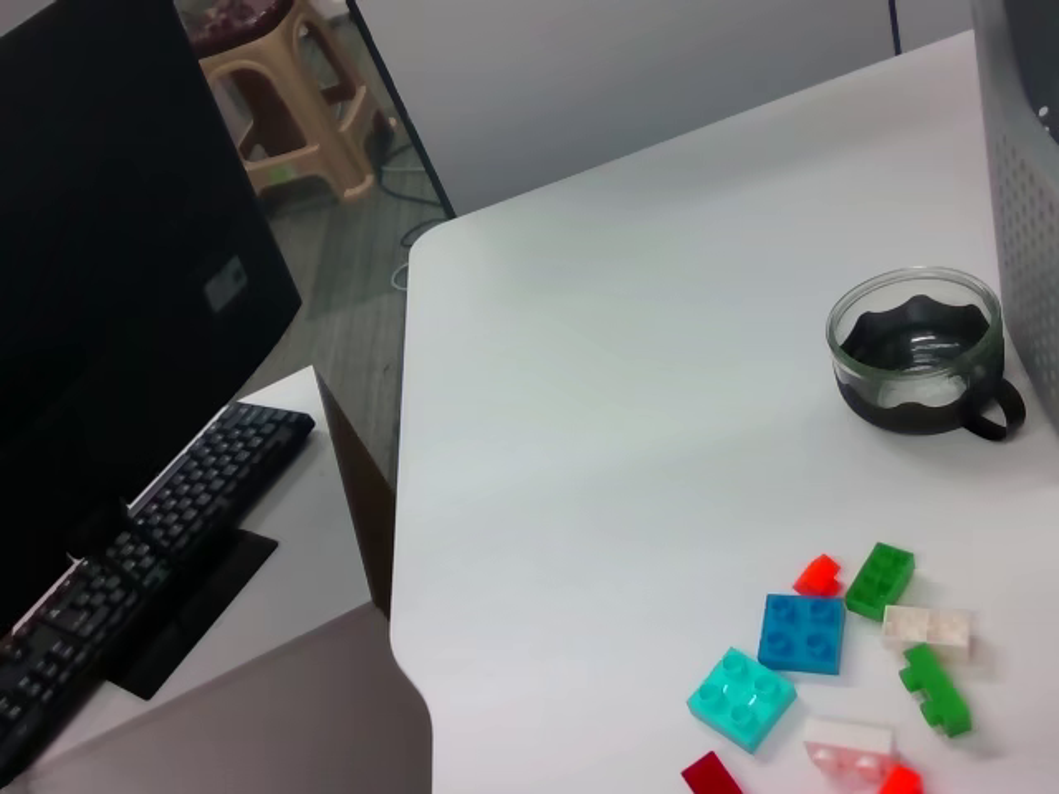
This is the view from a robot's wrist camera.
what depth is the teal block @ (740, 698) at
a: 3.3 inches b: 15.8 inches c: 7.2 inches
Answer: b: 15.8 inches
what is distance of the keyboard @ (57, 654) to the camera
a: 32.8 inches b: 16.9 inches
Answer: a: 32.8 inches
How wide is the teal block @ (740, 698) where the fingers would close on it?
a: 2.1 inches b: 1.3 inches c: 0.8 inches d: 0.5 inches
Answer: b: 1.3 inches
